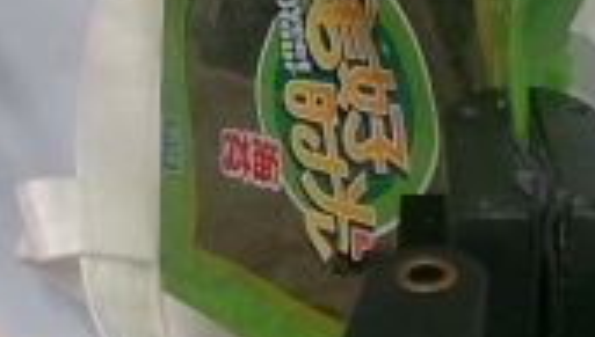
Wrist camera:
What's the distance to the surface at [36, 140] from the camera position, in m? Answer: 0.371
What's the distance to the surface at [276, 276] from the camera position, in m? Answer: 0.165
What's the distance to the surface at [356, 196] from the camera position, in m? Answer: 0.135
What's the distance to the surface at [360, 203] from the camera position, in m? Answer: 0.134
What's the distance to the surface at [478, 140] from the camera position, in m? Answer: 0.089
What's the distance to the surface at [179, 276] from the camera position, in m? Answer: 0.200
